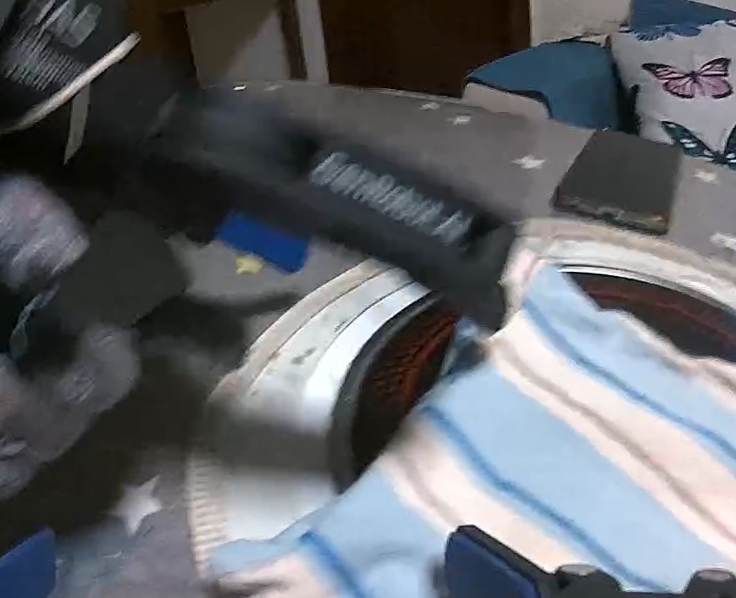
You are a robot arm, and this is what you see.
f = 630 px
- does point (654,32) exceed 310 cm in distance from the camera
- No
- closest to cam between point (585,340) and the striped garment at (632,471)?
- The striped garment at (632,471)
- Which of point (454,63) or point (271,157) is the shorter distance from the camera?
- Point (271,157)
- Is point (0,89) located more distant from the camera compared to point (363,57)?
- No
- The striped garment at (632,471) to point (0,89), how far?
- 22.0 cm
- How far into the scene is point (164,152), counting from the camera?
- 12.8 cm
